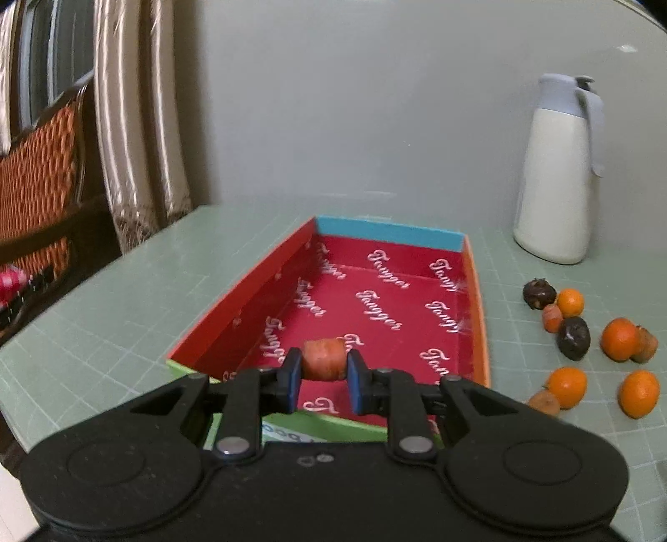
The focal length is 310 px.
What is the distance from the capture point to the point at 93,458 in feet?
0.142

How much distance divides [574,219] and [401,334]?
0.982 feet

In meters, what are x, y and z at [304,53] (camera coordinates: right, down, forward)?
(-0.040, -0.406, 0.445)

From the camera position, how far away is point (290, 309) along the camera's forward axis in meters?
0.279

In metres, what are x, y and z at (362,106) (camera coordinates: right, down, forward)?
(0.060, -0.298, 0.470)

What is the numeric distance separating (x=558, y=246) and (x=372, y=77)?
0.394 metres

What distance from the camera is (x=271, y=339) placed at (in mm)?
244

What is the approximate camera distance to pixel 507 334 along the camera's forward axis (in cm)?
23.9

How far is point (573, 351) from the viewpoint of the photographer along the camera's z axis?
0.635 feet

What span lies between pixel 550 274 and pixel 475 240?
12.6 centimetres

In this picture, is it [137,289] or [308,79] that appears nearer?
[137,289]

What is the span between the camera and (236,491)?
0.149 feet

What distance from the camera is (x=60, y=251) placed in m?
0.566

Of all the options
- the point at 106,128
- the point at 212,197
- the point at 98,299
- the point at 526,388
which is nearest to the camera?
the point at 526,388

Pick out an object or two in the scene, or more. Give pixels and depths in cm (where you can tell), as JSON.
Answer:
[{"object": "open box", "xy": [387, 233], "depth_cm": 31.4}, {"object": "jug", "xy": [557, 175], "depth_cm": 29.7}, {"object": "chair", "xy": [37, 175]}]

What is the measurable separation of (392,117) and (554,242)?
1.070 ft

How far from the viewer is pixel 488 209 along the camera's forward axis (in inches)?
19.05
